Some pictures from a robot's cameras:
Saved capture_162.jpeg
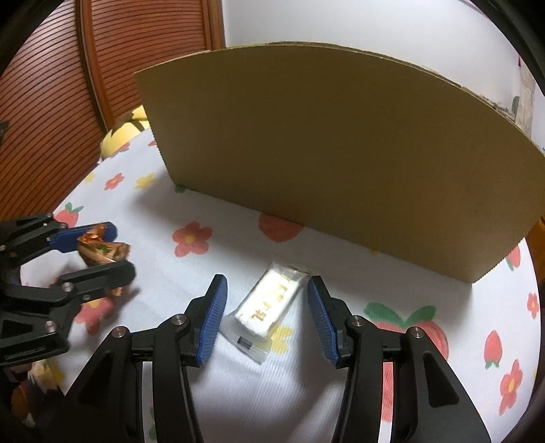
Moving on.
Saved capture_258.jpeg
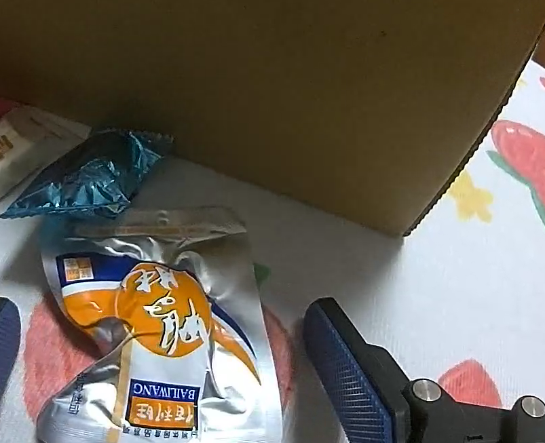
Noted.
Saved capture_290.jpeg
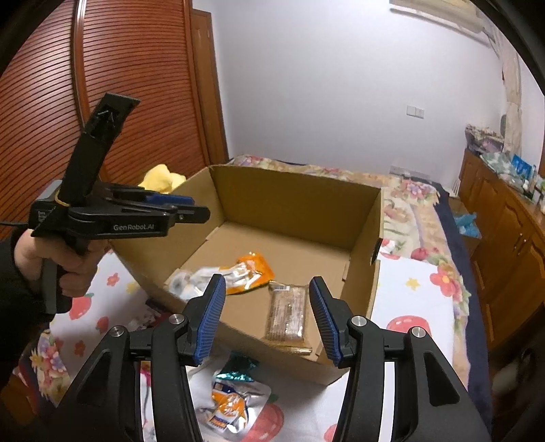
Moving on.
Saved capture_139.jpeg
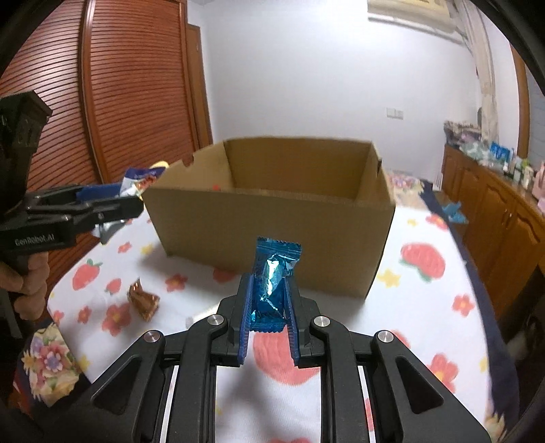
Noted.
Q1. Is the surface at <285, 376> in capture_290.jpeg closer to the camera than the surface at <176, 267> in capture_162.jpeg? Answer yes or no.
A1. No

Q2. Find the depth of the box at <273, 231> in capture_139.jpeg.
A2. ~203 millimetres

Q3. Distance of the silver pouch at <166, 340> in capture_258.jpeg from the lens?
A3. ~103 millimetres

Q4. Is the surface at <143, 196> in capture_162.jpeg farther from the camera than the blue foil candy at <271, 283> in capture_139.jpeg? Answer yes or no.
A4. Yes

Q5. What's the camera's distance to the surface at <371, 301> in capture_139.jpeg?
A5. ~209 millimetres

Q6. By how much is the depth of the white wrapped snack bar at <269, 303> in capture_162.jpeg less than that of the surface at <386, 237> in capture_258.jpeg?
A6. 42 millimetres

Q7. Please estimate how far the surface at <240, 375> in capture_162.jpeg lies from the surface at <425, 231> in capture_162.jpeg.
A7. ~144 millimetres

